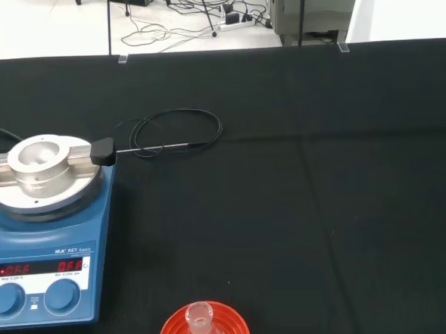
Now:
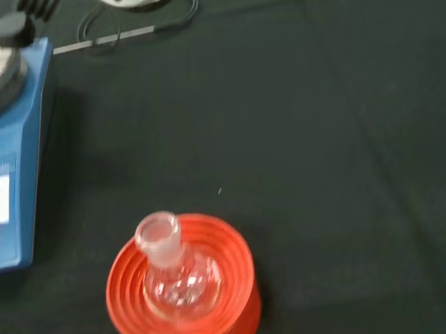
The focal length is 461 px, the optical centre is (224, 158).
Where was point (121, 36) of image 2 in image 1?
[164, 148]
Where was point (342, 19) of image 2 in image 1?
[326, 159]
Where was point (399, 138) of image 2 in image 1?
[355, 260]
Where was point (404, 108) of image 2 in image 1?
[361, 238]
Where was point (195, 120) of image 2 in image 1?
[215, 225]
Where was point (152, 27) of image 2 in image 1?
[187, 143]
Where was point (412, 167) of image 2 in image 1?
[361, 283]
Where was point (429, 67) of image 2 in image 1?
[382, 209]
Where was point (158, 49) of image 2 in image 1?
[191, 163]
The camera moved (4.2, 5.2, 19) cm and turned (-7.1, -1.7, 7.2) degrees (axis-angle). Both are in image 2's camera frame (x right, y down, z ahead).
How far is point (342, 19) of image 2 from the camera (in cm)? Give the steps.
In image 1: (326, 159)
Lens distortion: small
With the camera's turn undone = (326, 159) rotated by (7.1, 1.7, -7.2) degrees = (337, 88)
Shift in y = 88 − 19 = 69 px
Pixels from centre = 88 − 158 = -70 px
Depth = (focal length × move down − pixels from centre × move ahead) ÷ shift = (461 × 5.2 − (-70) × 19) ÷ 69 = (2397.2 − (-1330)) ÷ 69 = 3727.2 ÷ 69 = 54.0 cm
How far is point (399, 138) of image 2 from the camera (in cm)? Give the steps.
In image 1: (355, 260)
Lens distortion: small
With the camera's turn undone = (355, 260) rotated by (7.1, 1.7, -7.2) degrees = (376, 184)
Shift in y = 184 − 138 = 46 px
Pixels from centre = 184 − 158 = 26 px
Depth = (focal length × move down − pixels from centre × move ahead) ÷ shift = (461 × 5.2 − 26 × 19) ÷ 46 = (2397.2 − 494) ÷ 46 = 1903.2 ÷ 46 = 41.4 cm
